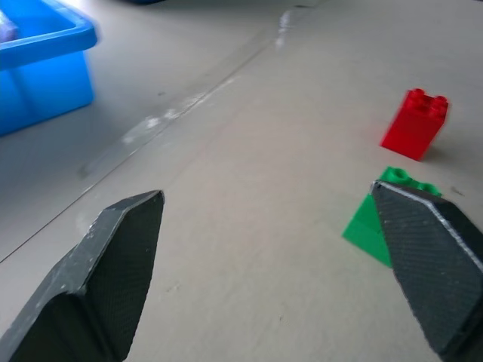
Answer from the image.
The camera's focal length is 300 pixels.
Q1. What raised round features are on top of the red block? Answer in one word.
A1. Studs

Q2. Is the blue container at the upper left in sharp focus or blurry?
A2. The blue container looks somewhat blurry.

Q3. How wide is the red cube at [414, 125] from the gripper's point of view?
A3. Around 1.2 inches

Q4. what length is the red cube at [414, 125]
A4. Around 1.8 inches

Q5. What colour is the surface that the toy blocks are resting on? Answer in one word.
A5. Grey

